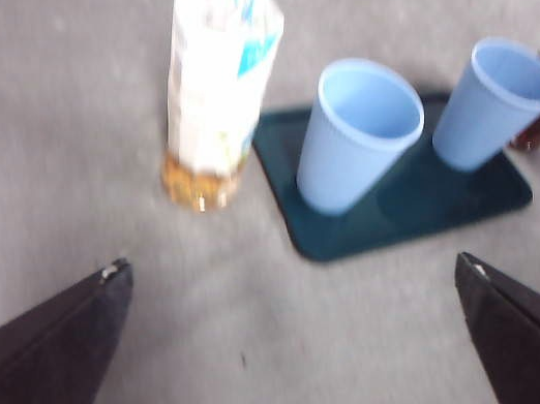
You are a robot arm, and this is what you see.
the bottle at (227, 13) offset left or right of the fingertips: 0.038 meters left
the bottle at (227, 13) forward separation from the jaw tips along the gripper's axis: 0.158 meters
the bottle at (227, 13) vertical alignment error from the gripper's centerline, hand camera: 0.055 meters up
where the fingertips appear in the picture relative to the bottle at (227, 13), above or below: below
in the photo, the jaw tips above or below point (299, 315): above
